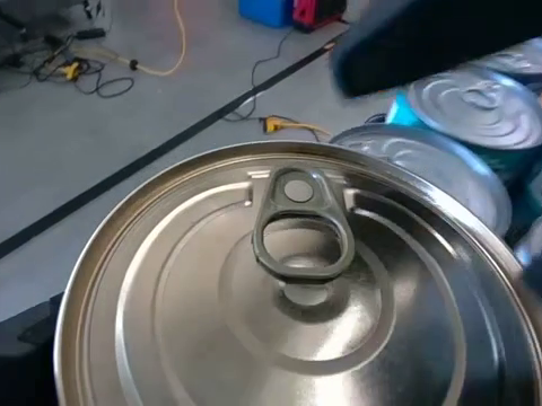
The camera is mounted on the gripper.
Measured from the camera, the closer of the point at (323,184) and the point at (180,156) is the point at (323,184).
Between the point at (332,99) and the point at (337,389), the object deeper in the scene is the point at (332,99).
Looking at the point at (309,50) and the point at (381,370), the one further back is the point at (309,50).
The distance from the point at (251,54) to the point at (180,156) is 1.13 meters.
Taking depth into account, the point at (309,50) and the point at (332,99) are 0.64 meters apart.
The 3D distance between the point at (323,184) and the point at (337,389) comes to 0.04 meters.
